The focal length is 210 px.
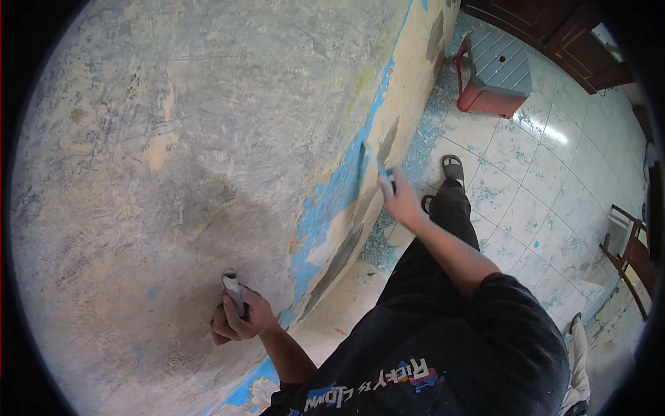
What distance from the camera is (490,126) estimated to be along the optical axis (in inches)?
36.39

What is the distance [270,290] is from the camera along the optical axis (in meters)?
0.420

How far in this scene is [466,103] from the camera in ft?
2.822

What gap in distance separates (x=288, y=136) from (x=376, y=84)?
9.62 inches

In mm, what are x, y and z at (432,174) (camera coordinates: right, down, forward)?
(575, -247, 1182)

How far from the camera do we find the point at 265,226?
0.956 feet

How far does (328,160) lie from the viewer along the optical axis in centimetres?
35.7

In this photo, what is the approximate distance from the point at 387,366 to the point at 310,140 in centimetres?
31.1

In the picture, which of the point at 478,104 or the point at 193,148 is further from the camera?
the point at 478,104

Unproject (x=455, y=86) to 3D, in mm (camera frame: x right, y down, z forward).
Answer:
(684, -752, 925)

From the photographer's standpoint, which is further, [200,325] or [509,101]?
[509,101]

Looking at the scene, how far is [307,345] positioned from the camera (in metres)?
0.892

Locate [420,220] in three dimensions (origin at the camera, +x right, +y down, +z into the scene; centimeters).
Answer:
(16.7, 0.8, 40.5)

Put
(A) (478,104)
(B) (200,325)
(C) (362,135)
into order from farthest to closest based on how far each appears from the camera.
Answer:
(A) (478,104) > (C) (362,135) > (B) (200,325)

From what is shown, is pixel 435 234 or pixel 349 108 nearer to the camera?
pixel 349 108

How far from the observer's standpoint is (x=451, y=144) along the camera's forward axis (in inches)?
42.24

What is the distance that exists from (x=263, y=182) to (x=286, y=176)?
0.044m

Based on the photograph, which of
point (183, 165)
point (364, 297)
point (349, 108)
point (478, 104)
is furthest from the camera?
point (364, 297)

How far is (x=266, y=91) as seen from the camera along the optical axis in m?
0.167

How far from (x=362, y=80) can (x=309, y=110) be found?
0.139 metres

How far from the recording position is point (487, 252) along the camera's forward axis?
114.3 centimetres

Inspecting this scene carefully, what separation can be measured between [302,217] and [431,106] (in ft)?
3.629

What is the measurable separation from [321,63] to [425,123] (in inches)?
43.44
